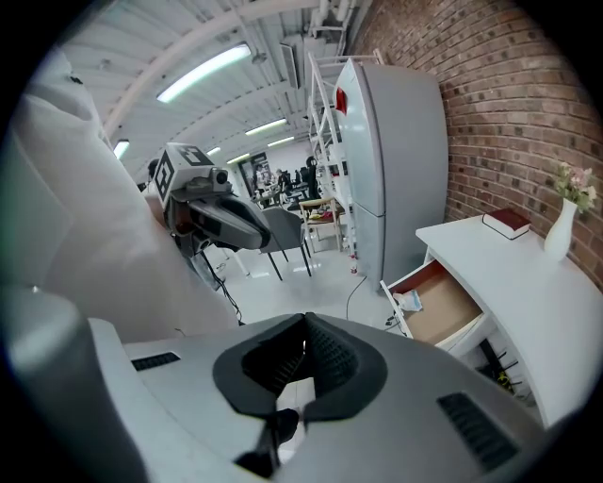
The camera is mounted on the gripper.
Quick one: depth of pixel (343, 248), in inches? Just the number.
75.8
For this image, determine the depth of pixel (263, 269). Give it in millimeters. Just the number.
1952
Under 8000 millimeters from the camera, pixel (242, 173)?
Yep
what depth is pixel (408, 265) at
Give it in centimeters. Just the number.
102.0
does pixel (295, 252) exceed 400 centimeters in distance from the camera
Nope
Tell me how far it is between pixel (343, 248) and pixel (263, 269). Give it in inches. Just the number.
45.4
